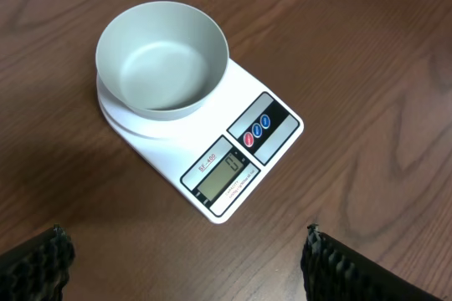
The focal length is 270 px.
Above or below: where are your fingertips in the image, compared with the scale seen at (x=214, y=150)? Below
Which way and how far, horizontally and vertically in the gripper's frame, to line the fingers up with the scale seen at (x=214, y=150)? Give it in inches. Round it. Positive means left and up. [-1, -2]
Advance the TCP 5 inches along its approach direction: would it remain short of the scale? Yes
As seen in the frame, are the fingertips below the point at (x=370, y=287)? No
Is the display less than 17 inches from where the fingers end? Yes
